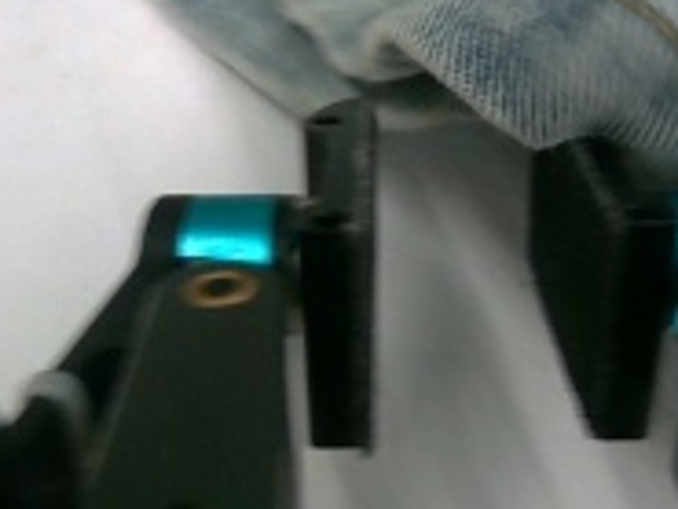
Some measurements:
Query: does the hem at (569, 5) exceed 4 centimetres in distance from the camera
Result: yep
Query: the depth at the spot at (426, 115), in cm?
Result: ~13.4 centimetres
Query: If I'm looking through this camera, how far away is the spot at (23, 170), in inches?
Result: ~5.8 inches
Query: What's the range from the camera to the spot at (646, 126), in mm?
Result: ~97 millimetres
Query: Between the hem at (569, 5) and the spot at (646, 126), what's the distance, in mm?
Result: ~18 millimetres
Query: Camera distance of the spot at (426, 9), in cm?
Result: ~11.1 centimetres
